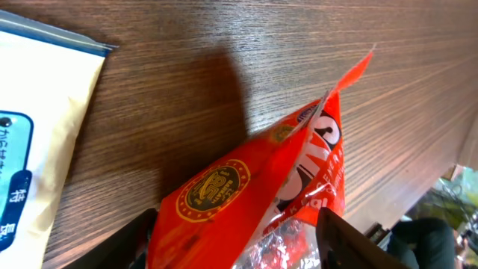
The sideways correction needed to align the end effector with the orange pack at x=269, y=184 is 11 mm to the right.
